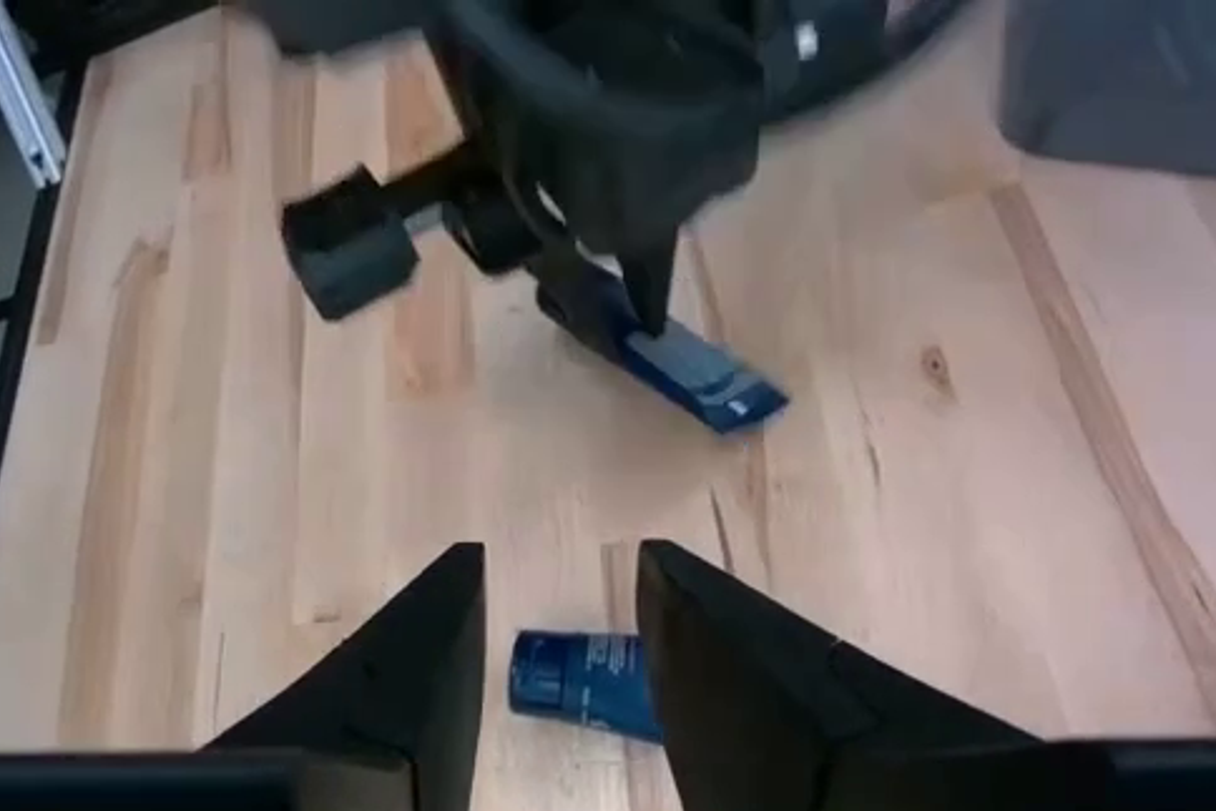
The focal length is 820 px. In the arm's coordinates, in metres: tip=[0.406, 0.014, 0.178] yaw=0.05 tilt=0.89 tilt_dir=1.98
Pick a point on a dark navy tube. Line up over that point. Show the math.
Dark navy tube: pixel (579, 674)
Spot straight below the gripper: (753, 737)
Gap right in the picture ≈ -0.048 m
Gap up in the picture ≈ 0.018 m
Picture right, in the arm's axes = (cos(yaw), sin(yaw)) = (cos(0.05), sin(0.05)) = (0.999, 0.050)
Picture up, in the arm's axes = (-sin(yaw), cos(yaw)) = (-0.050, 0.999)
Move = gap right * picture right + gap up * picture up = -0.048 * (0.999, 0.050) + 0.018 * (-0.050, 0.999) = (-0.049, 0.016) m
New position = tip + move = (0.406, 0.014) + (-0.049, 0.016) = (0.357, 0.030) m
Length of the move = sqrt((-0.049)^2 + 0.016^2) = 0.052 m
Lined up to begin with (within 0.02 m)? 0.052 >= 0.02, so no
